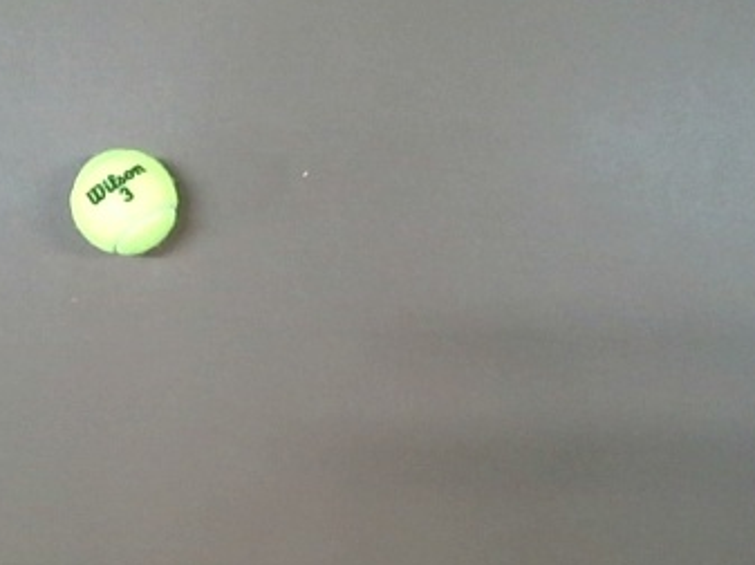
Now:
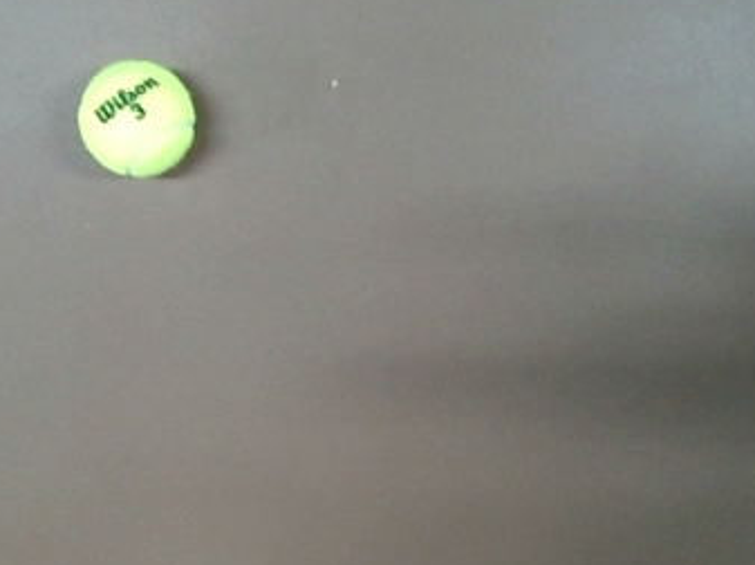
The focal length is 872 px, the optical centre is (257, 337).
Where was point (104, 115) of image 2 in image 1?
[94, 197]
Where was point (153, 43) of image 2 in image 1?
[140, 134]
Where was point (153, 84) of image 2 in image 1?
[140, 170]
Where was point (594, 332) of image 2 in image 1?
[547, 406]
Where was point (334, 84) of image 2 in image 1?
[306, 174]
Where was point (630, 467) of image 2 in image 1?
[584, 534]
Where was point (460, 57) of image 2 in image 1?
[420, 152]
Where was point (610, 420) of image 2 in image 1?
[564, 489]
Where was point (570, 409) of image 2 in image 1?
[526, 478]
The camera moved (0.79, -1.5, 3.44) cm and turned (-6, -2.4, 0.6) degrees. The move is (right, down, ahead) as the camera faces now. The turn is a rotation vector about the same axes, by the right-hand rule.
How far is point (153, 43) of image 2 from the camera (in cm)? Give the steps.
In image 1: (140, 134)
Lens distortion: small
Without the rotation = (140, 134) rotated by (6, 2.4, -0.6) degrees = (171, 37)
Disparity in x = 171 − 153 = 18 px
Pixels from centre = 171 − 257 = -86 px
Depth = (focal length × move right − pixels from centre × move ahead) ÷ disparity = (872 × 0.79 − (-86) × 3.44) ÷ 18 = (688.88 − (-295.84)) ÷ 18 = 984.72 ÷ 18 = 54.7 cm
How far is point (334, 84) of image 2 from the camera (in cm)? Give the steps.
In image 1: (306, 174)
Lens distortion: small
Without the rotation = (306, 174) rotated by (6, 2.4, -0.6) degrees = (342, 76)
Disparity in x = 342 − 334 = 8 px, too small to triangulate
Depth ≈ 54.1 cm
